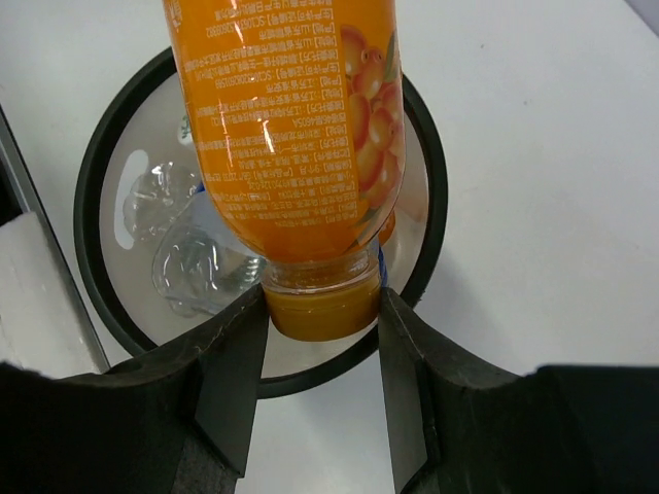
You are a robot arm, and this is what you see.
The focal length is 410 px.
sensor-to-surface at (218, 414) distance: 3 inches.
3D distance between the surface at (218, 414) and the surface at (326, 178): 2 inches.
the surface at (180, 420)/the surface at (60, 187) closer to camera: The surface at (180, 420).
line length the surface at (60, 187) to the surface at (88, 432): 23 inches.
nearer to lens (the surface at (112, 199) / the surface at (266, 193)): The surface at (266, 193).
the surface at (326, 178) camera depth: 4 inches.
